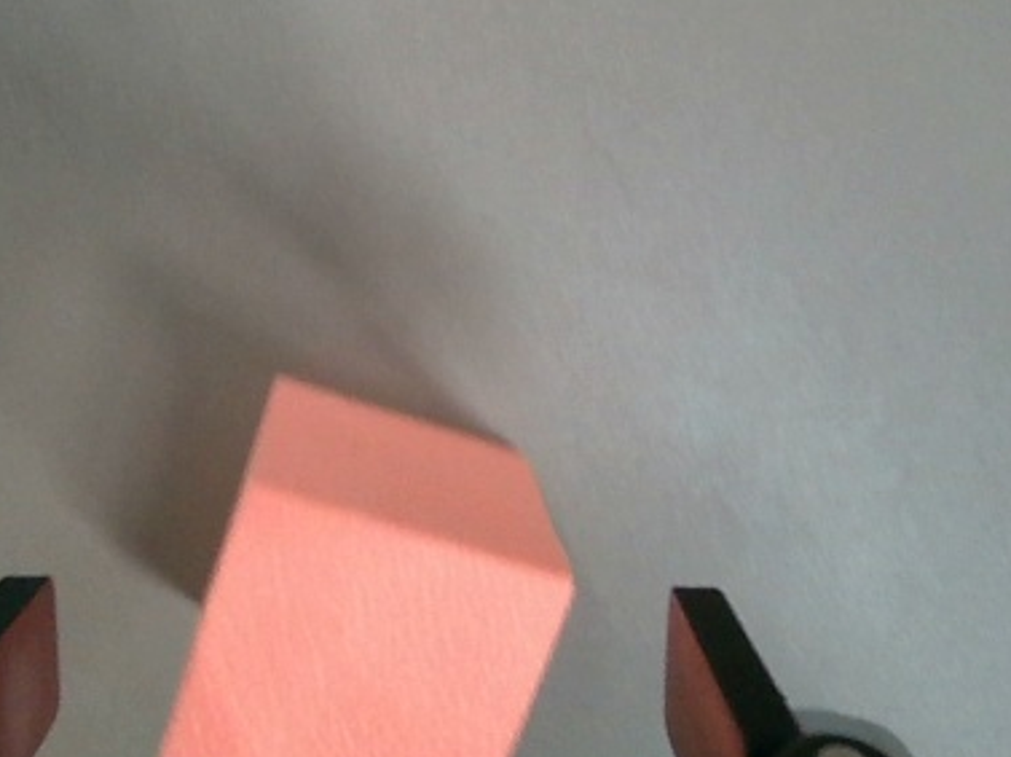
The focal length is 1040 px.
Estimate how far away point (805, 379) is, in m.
0.24
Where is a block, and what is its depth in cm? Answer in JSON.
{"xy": [387, 597], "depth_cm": 17.5}
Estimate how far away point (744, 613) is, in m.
0.25
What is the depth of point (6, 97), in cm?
21.9
